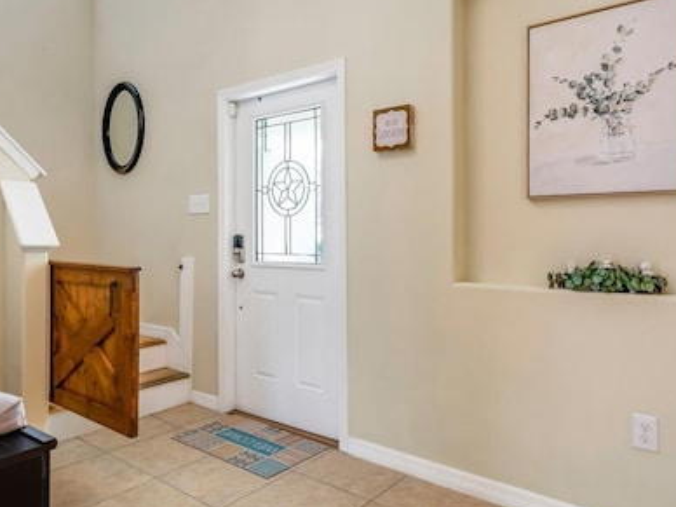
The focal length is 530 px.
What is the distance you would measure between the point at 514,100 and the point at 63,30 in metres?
3.74

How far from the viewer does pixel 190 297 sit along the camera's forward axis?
3603 millimetres

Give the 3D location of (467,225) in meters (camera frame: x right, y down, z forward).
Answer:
(0.62, -0.14, 2.50)

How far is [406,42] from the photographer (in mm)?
2503

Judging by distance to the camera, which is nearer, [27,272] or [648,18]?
[648,18]

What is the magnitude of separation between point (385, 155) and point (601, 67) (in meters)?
1.02

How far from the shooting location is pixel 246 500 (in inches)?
92.5

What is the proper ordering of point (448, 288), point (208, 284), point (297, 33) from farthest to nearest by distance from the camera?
point (208, 284), point (297, 33), point (448, 288)

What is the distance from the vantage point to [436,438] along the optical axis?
8.28ft

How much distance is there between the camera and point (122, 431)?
7.69 ft

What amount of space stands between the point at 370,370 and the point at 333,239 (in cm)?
74

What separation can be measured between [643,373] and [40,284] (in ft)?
8.88

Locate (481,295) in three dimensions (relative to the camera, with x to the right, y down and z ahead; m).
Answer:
(0.63, 0.18, 2.35)

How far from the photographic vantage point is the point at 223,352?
11.3 ft

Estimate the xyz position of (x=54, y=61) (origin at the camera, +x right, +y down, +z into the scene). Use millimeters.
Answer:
(-2294, -1560, 4164)

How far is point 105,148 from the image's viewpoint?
4.29 m

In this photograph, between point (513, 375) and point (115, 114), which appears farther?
point (115, 114)

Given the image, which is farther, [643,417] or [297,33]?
[297,33]

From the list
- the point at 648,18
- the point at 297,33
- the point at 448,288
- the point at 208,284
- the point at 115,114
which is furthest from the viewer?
the point at 115,114

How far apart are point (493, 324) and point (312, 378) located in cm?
121

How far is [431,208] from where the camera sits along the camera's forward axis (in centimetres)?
248

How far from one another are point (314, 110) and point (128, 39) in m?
2.02

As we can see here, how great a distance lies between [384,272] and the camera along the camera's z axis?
2667 millimetres
